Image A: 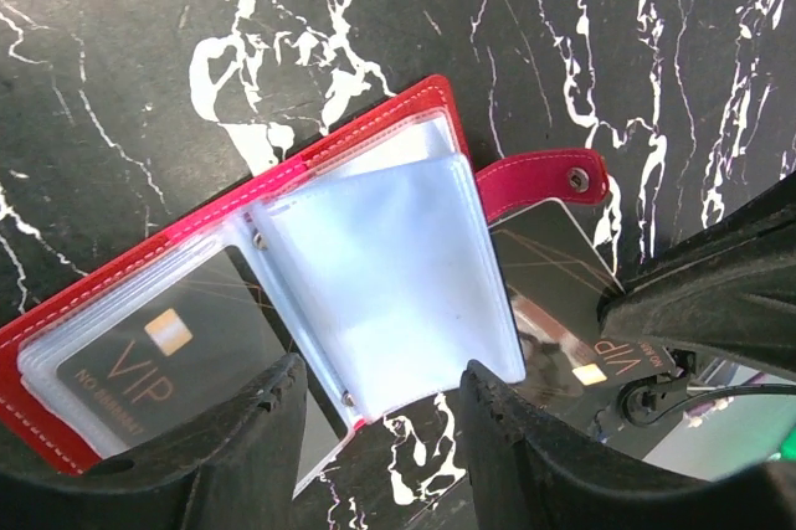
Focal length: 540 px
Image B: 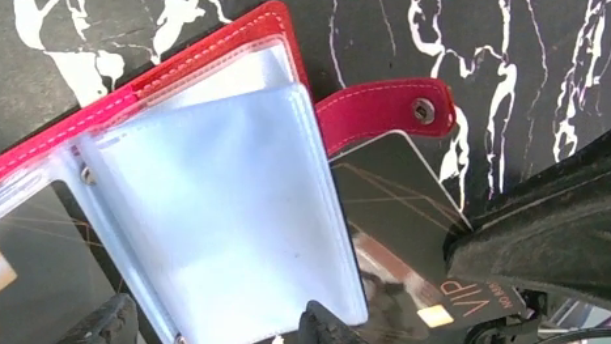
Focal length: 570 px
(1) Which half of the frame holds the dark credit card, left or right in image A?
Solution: right
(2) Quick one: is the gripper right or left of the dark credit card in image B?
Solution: left
